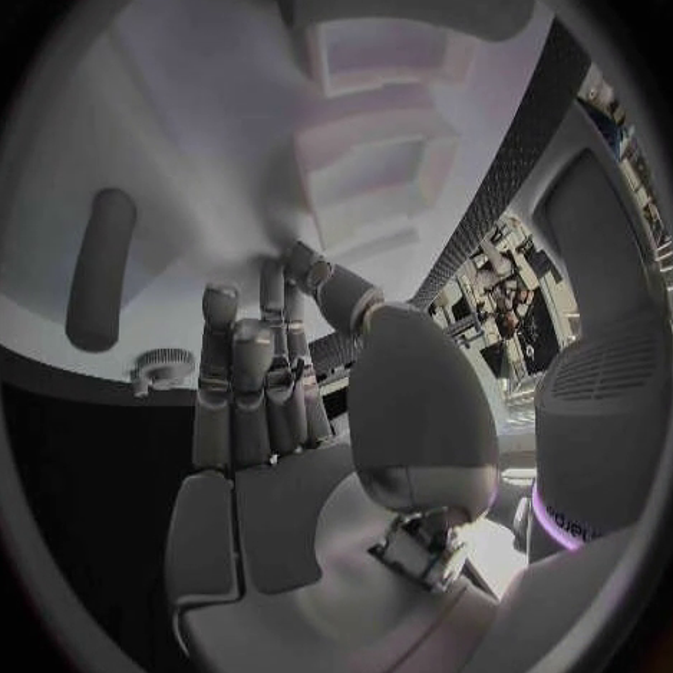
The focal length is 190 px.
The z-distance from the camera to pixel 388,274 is 184 mm.
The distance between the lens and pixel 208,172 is 53 mm.
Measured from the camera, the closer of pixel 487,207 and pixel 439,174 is pixel 439,174.
